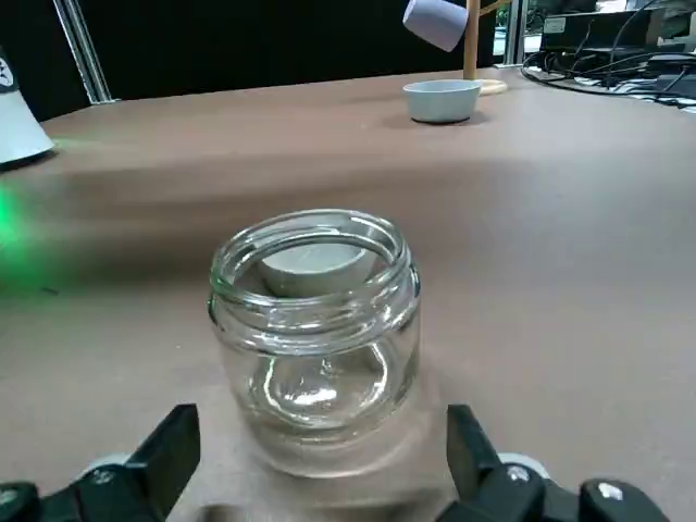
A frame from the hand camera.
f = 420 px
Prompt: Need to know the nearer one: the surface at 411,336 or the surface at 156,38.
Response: surface at 411,336

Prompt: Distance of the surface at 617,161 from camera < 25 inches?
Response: Yes

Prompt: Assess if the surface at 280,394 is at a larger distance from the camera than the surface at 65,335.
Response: No

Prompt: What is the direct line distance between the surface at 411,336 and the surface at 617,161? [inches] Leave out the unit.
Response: 14.0

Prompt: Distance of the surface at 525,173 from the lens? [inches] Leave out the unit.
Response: 16.3

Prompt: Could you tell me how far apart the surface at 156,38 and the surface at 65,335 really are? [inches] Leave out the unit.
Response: 44.4

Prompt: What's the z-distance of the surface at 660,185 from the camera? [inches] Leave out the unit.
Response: 14.3

